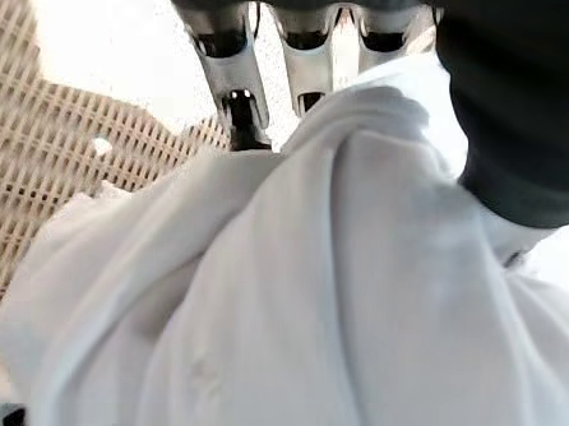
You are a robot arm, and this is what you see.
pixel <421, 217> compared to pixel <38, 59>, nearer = Pixel <421, 217>.
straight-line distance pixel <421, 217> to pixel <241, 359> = 4 centimeters.
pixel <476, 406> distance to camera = 6 centimeters.
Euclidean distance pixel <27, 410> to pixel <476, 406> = 8 centimeters.
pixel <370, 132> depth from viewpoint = 9 centimeters.
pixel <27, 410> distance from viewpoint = 8 centimeters.
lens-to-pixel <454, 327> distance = 7 centimeters.
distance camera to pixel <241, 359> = 7 centimeters.
